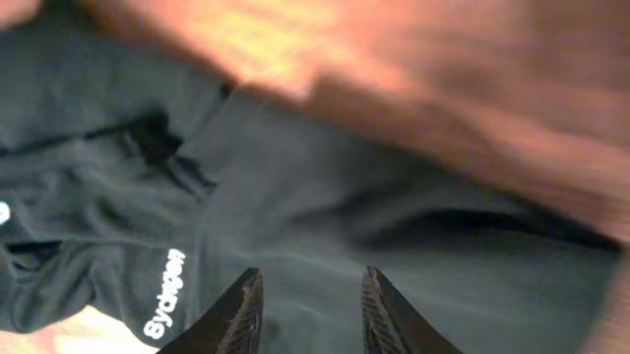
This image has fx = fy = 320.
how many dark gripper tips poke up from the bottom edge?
two gripper tips
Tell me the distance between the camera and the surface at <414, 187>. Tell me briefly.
About 0.170 metres.
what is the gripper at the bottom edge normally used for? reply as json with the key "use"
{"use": "grasping and picking things up"}
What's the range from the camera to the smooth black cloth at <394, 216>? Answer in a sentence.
It's about 0.169 metres away.
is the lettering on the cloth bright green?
no, it's white
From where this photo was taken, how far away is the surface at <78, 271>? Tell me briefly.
Maybe 0.209 metres.
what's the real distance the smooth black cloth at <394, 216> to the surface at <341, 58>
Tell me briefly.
Just about 0.094 metres.
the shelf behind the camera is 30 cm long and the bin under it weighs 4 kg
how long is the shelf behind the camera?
the shelf behind the camera is 30 cm long.
